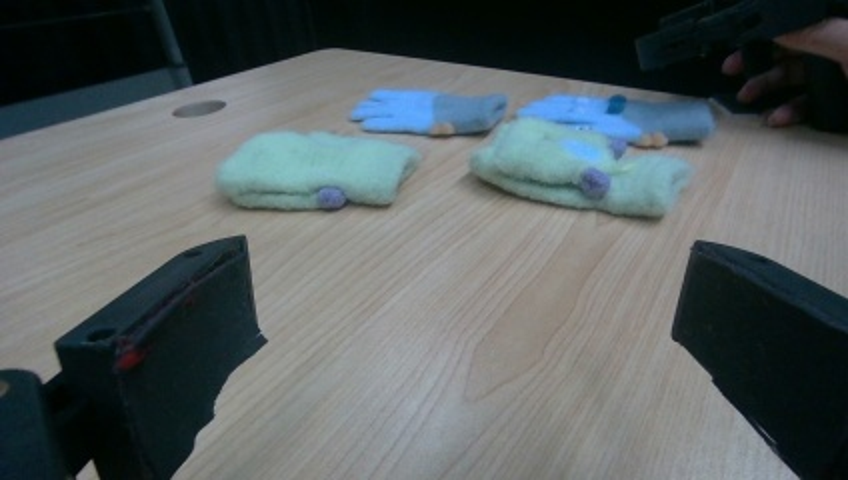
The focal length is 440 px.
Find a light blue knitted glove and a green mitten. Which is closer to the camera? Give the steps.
Light blue knitted glove: at (423, 113), depth ≈ 35.2 cm
Green mitten: at (547, 161), depth ≈ 24.3 cm
Compare the depths: 24.3 < 35.2
Closer: green mitten
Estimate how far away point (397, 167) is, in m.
0.259
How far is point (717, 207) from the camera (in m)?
0.240
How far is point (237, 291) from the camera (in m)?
0.086
